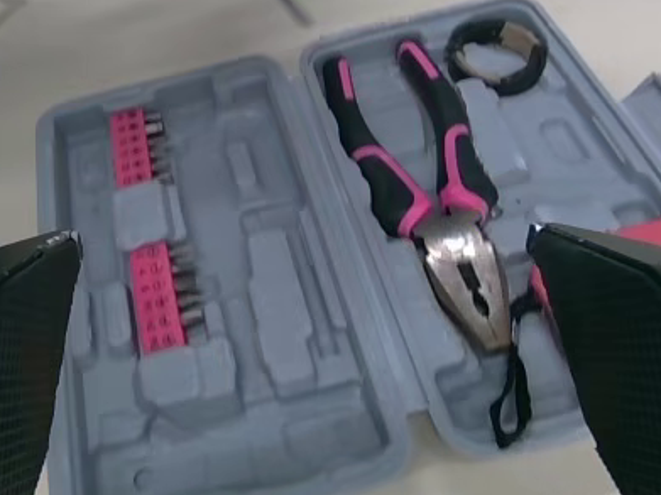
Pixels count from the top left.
the black tape roll near [502, 32] camera depth: 320 mm
grip width for the black tape roll near [502, 32]: 44 mm
